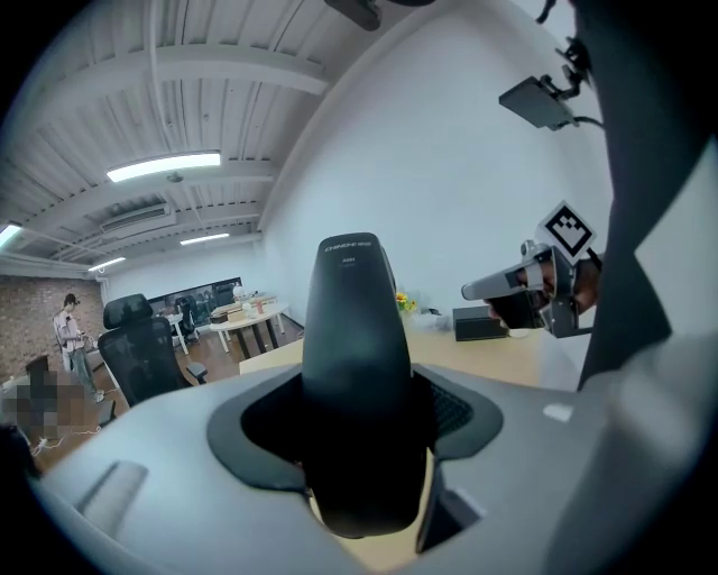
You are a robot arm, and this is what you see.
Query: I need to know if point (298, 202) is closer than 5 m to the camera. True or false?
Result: True.
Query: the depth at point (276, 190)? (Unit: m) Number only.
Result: 2.541
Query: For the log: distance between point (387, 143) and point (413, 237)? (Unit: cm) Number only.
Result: 65.6
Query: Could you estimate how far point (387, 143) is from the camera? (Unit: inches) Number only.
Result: 35.3
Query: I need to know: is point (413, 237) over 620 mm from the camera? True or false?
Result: True.
